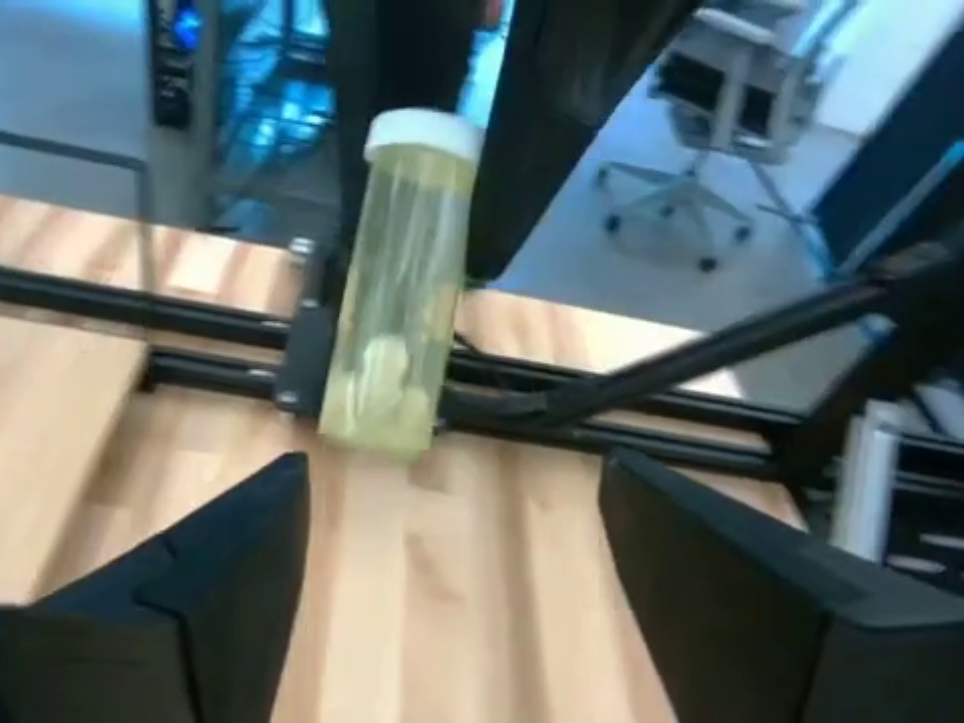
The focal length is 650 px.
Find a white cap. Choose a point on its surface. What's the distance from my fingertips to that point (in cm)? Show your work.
Where the fingertips would meet: pixel (456, 481), depth: about 11.0 cm
White cap: pixel (410, 127), depth: about 11.9 cm
Ahead = object depth - fingertip depth = 11.9 - 11.0 = 0.9 cm
Right of the fingertips: about -0.7 cm
Down from the fingertips: about -6.3 cm
Distance = sqrt(ahead^2 + right^2 + down^2) = sqrt(0.9^2 + (-0.7)^2 + (-6.3)^2) = 6.4 cm
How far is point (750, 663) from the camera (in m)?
0.068
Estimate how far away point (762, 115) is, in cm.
223.0
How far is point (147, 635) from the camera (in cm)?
5.2
